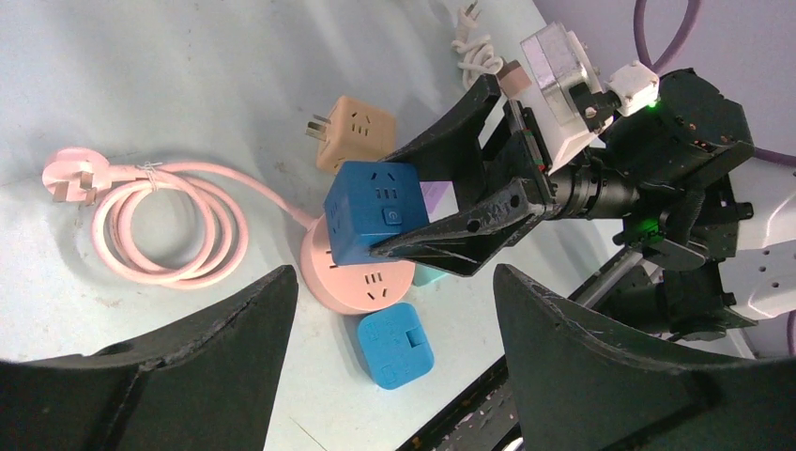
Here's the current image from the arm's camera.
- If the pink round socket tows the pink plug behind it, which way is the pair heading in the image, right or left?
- Right
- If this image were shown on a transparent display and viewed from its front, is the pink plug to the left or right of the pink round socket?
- Left
